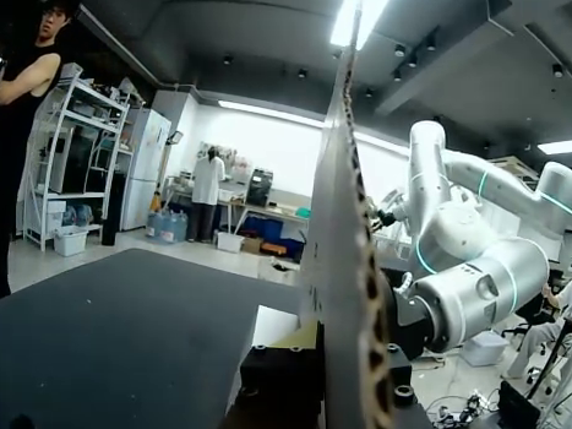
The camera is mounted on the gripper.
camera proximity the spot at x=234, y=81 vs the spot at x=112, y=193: the spot at x=112, y=193
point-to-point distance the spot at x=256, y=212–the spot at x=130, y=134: 2.54 metres
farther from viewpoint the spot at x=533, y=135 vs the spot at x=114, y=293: the spot at x=533, y=135
